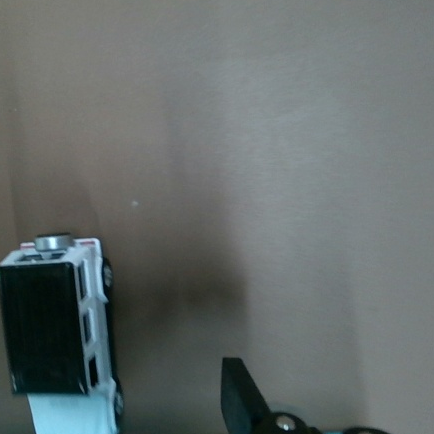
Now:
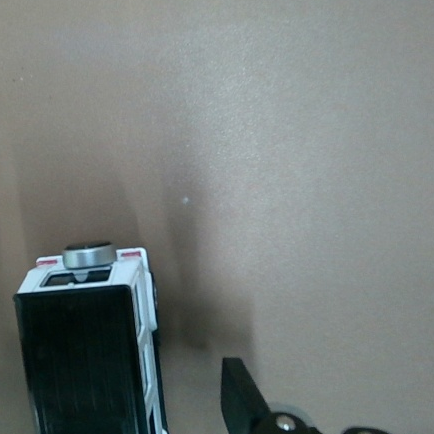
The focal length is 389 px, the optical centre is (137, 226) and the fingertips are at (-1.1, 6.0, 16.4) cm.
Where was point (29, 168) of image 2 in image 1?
[20, 177]
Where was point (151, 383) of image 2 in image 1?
[95, 336]
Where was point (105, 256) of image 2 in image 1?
[63, 243]
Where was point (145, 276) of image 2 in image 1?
[95, 259]
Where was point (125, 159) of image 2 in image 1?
[90, 172]
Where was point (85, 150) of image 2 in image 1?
[61, 164]
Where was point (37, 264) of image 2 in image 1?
[20, 247]
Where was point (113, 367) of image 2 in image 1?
[60, 322]
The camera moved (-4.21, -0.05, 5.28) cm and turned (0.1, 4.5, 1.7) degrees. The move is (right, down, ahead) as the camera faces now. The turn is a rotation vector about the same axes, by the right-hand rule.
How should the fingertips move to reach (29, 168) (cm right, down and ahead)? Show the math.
In image 1: (20, 177)
Lens distortion: small
With the camera's turn undone = (20, 177) rotated by (-0.1, -4.5, -1.7) degrees = (-16, 180)
Parallax in x = -16 - 29 = -45 px
Pixels from centre = -16 - 137 = -153 px
Depth = (focal length * move right - pixels from centre * move ahead) / parallax = (389 * (-4.21) - (-153) * 5.28) / (-45) = (-1637.69 - (-807.84)) / (-45) = -829.85 / (-45) = 18.4 cm
Right of the camera = (x - centre x) * depth / focal length = (29 - 137) * 18.4 / 389 = -5.1 cm
Down from the camera = (y - centre y) * depth / focal length = (168 - 226) * 18.4 / 389 = -2.7 cm
From the fingertips = (right, down, depth) - fingertips = (-5.1, -2.7, 18.4) - (-1.1, 6.0, 16.4) = (-4.0, -8.7, 2.0) cm
Would closing now pinch that exact spot? no
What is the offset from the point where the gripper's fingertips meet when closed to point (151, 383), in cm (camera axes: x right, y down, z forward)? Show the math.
In image 1: (95, 336)
Lens distortion: small
With the camera's turn undone = (95, 336) rotated by (-0.1, -4.5, -1.7) degrees = (67, 340)
Parallax in x = 67 - 151 = -84 px
Pixels from centre = 67 - 137 = -70 px
Depth = (focal length * move right - pixels from centre * move ahead) / parallax = (389 * (-4.21) - (-70) * 5.28) / (-84) = (-1637.69 - (-369.6)) / (-84) = -1268.09 / (-84) = 15.1 cm
Right of the camera = (x - centre x) * depth / focal length = (151 - 137) * 15.1 / 389 = 0.5 cm
Down from the camera = (y - centre y) * depth / focal length = (383 - 226) * 15.1 / 389 = 6.1 cm
From the fingertips = (right, down, depth) - fingertips = (0.5, 6.1, 15.1) - (-1.1, 6.0, 16.4) = (1.6, 0.1, -1.3) cm
Would closing now pinch that exact spot? yes
